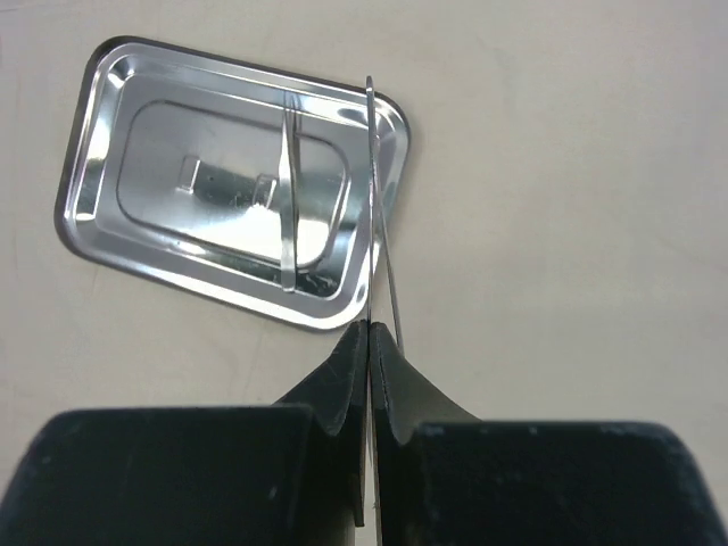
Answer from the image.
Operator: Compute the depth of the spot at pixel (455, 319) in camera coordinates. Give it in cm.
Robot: Its depth is about 29.7 cm.
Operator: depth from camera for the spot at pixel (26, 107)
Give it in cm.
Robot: Somewhere near 35.0 cm.
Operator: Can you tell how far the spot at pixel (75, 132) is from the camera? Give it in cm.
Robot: The depth is 34.1 cm.
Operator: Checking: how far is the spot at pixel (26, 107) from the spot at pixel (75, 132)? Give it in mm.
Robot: ~52 mm
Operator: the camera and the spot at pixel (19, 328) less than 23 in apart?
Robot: yes
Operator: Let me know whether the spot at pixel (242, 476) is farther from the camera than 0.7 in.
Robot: yes
